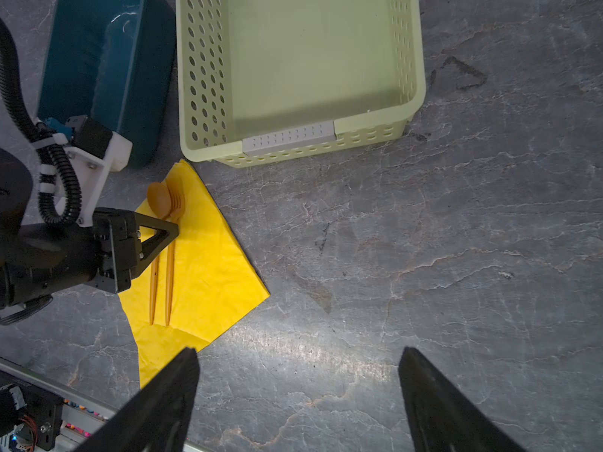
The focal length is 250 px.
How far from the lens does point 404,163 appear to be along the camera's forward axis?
0.832 feet

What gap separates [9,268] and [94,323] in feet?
0.797

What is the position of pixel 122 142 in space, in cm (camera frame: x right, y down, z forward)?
(-17.9, -7.8, 24.7)

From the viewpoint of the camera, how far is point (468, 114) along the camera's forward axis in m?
0.239

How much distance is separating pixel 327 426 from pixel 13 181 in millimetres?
317

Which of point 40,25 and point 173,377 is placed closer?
point 173,377

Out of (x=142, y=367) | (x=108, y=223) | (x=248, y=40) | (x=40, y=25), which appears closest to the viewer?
(x=108, y=223)

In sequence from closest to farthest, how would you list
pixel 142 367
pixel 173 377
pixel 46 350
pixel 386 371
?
pixel 173 377, pixel 386 371, pixel 142 367, pixel 46 350

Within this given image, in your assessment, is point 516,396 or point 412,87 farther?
point 516,396

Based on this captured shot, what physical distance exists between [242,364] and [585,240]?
13.52 inches

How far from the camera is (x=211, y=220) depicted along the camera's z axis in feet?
1.027

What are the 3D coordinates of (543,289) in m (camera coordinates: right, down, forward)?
(0.204, 0.050, 0.219)

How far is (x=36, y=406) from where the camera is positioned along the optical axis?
1.282ft

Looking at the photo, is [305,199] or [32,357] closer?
[305,199]

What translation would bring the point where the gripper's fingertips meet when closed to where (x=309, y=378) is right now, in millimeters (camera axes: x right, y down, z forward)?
(11, 104, 179)

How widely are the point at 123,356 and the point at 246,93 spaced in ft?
1.221

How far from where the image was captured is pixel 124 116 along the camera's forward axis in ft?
0.929

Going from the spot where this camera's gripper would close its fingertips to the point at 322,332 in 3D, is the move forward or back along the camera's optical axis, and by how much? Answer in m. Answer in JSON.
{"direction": "forward", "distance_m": 0.177}

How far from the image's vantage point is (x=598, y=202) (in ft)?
0.689

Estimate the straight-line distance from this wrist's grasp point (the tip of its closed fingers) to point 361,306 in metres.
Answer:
0.180

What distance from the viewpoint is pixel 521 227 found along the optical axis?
22.5cm

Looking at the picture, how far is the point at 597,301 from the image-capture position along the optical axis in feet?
0.686

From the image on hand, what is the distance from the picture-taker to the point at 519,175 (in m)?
0.226

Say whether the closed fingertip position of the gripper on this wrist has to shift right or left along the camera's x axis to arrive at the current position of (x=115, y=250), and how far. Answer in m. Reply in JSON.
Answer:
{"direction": "left", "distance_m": 0.162}

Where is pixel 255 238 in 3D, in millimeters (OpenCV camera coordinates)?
(-55, 14, 299)

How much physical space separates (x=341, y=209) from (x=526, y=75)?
0.198 m

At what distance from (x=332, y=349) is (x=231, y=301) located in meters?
0.125
